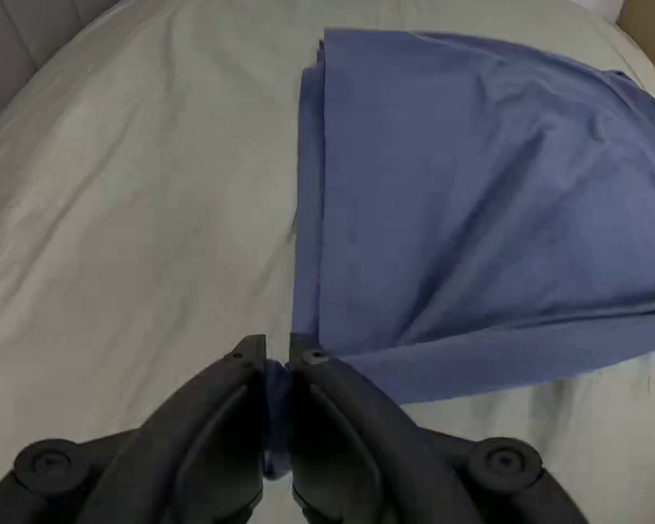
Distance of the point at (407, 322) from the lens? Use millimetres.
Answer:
Approx. 160 millimetres.
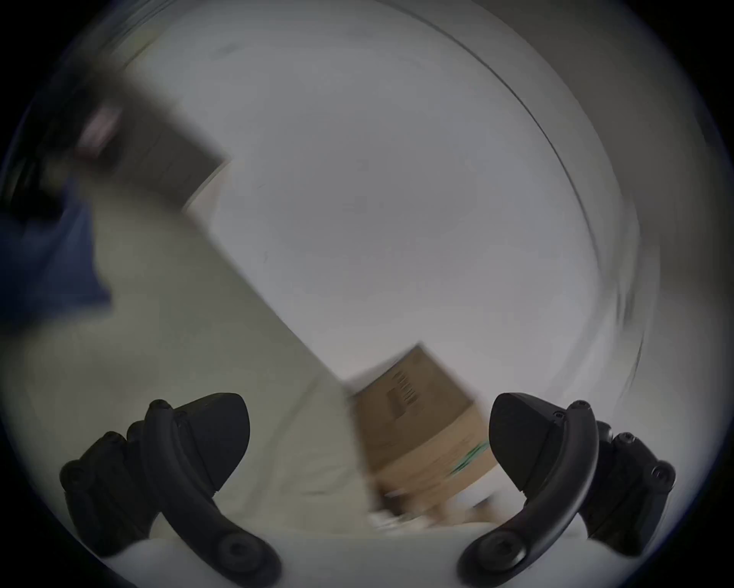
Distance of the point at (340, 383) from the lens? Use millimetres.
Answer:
Approx. 1196 millimetres.
